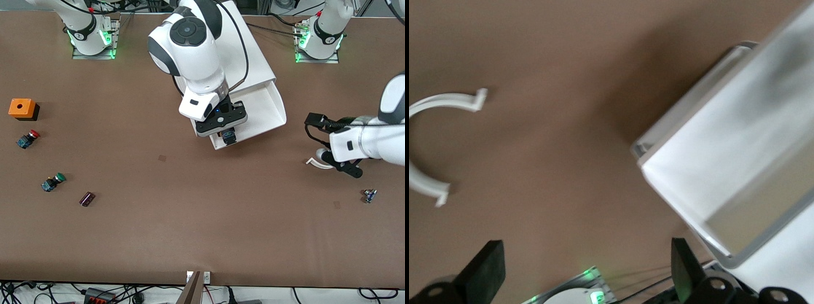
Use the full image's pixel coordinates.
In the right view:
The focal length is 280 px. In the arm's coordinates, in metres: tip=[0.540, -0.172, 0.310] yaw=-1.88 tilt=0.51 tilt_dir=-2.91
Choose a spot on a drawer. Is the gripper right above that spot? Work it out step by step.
Drawer: pixel (750, 149)
Going straight down, the gripper lands at: (542, 82)
Error right in the image ≈ 0.240 m
Error up in the image ≈ -0.060 m
Image right, in the arm's axes = (cos(yaw), sin(yaw)) = (cos(-1.88), sin(-1.88)) = (-0.304, -0.953)
Image up, in the arm's axes = (-sin(yaw), cos(yaw)) = (0.953, -0.304)
Move = error right × image right + error up × image up = 0.240 × (-0.304, -0.953) + (-0.060) × (0.953, -0.304) = (-0.130, -0.210) m
Goal = tip + move = (0.540, -0.172) + (-0.130, -0.210) = (0.410, -0.382) m
Length of the move = √((-0.130)² + (-0.210)²) = 0.247 m
Lined up (within 0.02 m)? 0.247 ≥ 0.02, so no
